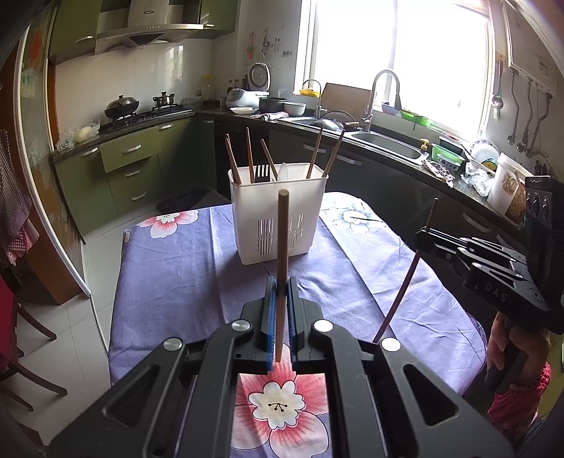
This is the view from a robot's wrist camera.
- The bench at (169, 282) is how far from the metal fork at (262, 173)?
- 0.239 m
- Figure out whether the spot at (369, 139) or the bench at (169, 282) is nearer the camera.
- the bench at (169, 282)
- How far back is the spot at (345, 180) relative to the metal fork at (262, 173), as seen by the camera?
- 0.603 m
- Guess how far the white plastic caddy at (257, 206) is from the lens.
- 0.302 m
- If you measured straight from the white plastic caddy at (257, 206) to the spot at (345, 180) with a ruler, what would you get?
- 0.740 m
